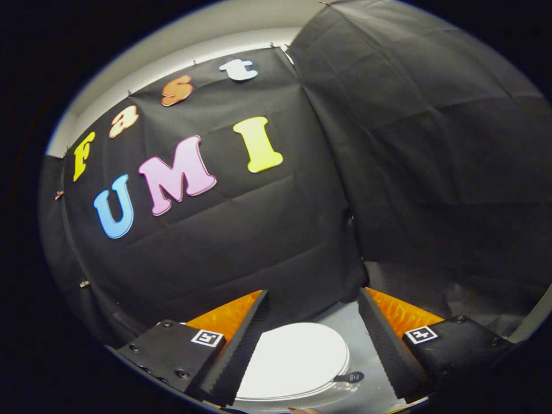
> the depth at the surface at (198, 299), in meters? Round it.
0.74
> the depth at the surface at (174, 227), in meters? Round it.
0.74
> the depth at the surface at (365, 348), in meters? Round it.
0.49
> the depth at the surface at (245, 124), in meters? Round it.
0.77
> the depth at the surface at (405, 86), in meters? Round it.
0.33
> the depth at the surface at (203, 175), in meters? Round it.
0.76
